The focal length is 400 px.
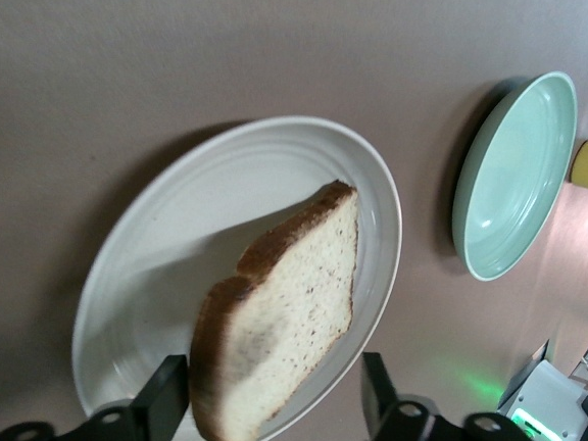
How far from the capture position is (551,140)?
0.403m

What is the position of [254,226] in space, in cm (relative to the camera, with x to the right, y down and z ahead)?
(-2.1, 0.3, 21.2)

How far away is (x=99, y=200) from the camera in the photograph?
6.57 inches

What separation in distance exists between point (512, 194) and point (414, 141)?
0.631ft

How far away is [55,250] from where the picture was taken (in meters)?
0.163

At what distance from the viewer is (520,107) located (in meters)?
0.347

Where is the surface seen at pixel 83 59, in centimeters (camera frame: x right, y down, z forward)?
(-7.8, -6.0, 14.7)

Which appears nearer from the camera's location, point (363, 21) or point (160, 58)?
point (160, 58)

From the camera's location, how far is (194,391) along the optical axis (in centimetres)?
15.9

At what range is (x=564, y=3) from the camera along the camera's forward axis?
354 mm

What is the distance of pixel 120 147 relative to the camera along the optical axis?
0.165 m

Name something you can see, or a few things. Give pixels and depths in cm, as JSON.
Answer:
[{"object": "slice", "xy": [279, 324], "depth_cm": 17.8}]

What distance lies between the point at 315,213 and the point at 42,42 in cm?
12.9

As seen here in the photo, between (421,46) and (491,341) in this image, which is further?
(491,341)

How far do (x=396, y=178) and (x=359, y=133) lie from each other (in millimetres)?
56

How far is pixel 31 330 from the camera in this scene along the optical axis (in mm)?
167

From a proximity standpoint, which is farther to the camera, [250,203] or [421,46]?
[421,46]

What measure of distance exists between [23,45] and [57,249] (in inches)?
3.03
